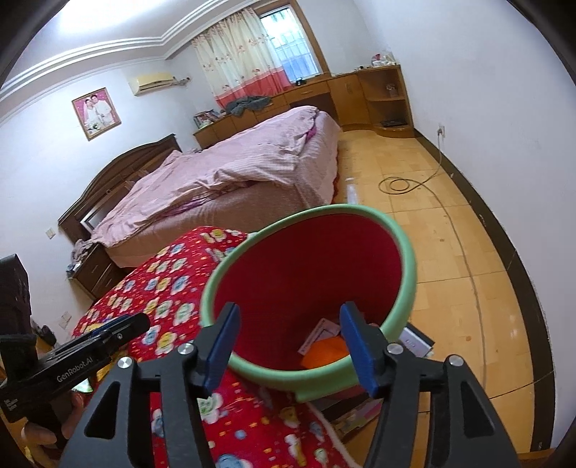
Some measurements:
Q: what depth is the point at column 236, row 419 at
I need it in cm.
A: roughly 15.0 cm
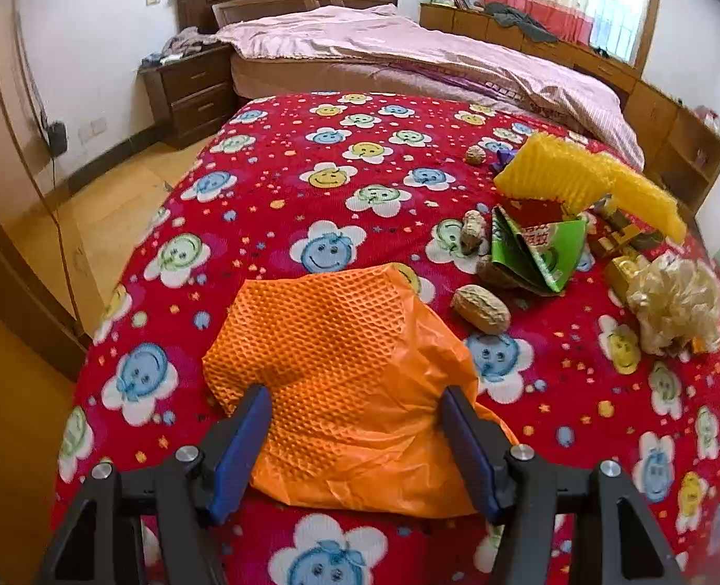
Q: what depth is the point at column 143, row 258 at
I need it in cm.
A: roughly 16.1 cm
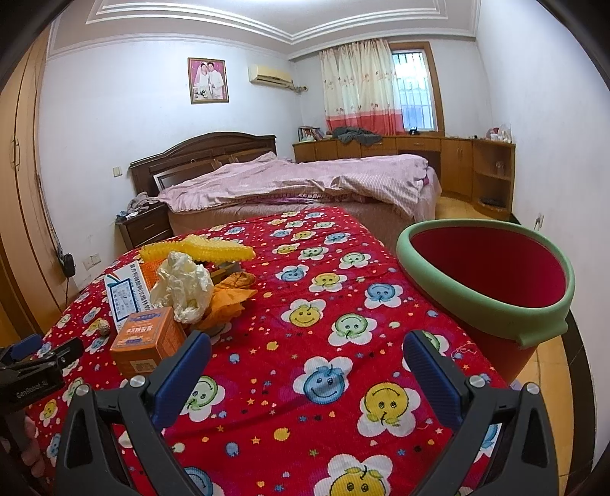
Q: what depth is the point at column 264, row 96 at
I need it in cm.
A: roughly 276.0 cm
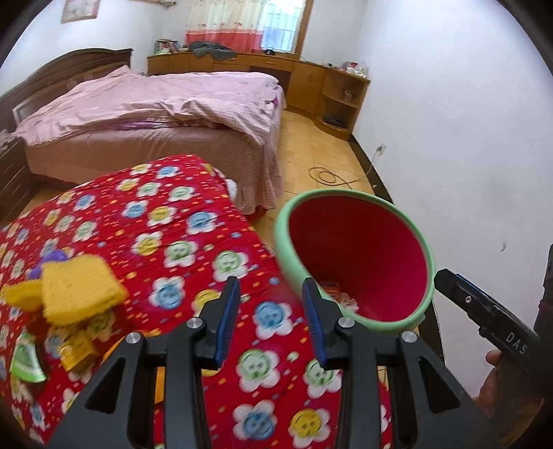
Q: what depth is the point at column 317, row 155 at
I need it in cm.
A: roughly 177.9 cm
